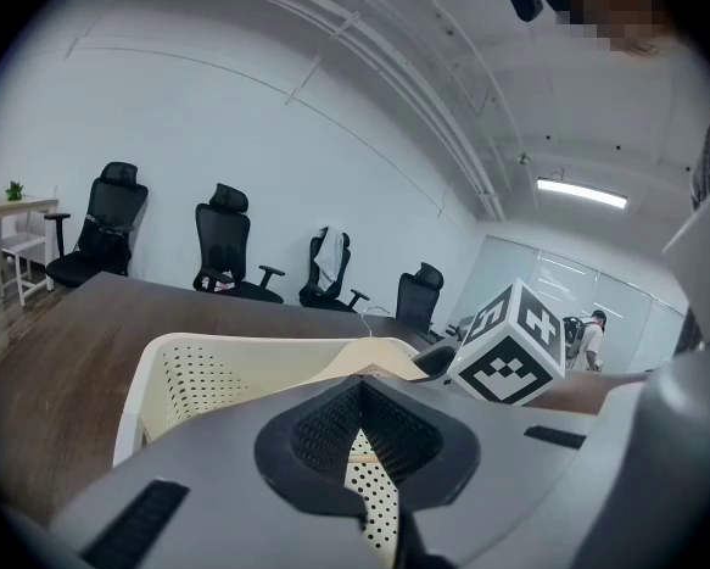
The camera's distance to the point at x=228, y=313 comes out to 1.5 feet.
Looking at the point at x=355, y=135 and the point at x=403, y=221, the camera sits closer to the point at x=355, y=135.
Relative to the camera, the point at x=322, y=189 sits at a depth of 5.6 feet.
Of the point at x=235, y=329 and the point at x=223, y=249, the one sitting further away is the point at x=223, y=249.
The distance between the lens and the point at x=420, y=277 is 4.5 feet.
